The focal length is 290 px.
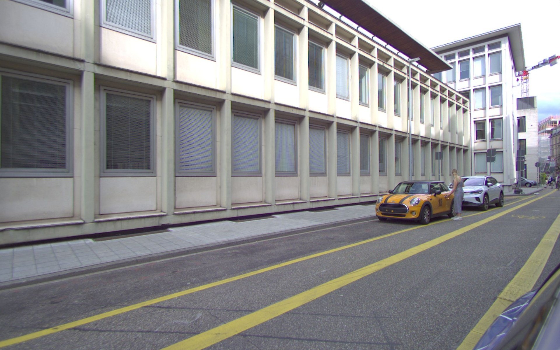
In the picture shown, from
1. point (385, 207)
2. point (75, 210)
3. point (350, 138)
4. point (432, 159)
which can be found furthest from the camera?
point (432, 159)

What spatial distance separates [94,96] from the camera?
6.99 m

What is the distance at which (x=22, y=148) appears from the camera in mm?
9220

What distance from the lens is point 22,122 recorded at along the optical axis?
924cm

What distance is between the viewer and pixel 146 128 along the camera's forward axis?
8106 mm

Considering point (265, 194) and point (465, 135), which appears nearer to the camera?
point (265, 194)

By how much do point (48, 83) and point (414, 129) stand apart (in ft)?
65.2

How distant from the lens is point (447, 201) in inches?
417

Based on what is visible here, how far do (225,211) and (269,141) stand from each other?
3.07m

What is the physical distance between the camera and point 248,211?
9.99 metres

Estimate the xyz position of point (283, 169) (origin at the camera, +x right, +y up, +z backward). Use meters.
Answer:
(0.28, 0.07, -11.64)

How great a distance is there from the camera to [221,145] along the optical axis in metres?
9.63

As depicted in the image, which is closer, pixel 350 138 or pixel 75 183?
pixel 75 183

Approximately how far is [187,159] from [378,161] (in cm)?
1096

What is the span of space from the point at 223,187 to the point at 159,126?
8.80ft

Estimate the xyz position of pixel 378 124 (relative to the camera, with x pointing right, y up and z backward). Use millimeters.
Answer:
(5700, 2506, -16100)

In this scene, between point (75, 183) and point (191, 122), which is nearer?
point (75, 183)

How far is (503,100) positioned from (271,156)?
3014 cm

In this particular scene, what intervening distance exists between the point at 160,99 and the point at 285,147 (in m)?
5.12

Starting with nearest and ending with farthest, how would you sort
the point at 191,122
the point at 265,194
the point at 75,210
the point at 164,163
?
the point at 75,210 < the point at 164,163 < the point at 191,122 < the point at 265,194

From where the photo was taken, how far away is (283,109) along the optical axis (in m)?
11.2

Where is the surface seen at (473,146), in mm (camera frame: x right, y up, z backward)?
(20431, 2500, -30033)

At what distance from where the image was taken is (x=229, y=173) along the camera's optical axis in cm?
953
